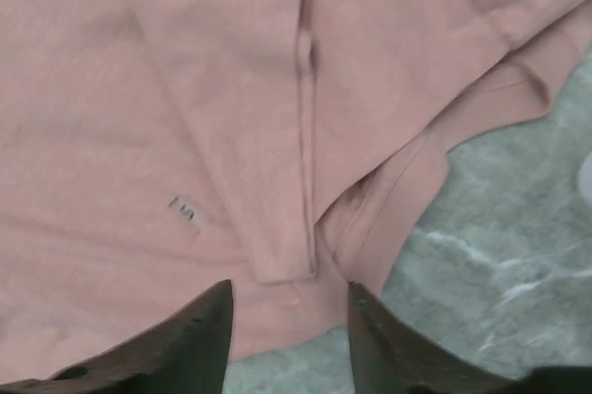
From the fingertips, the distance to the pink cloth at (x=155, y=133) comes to 0.107 m.
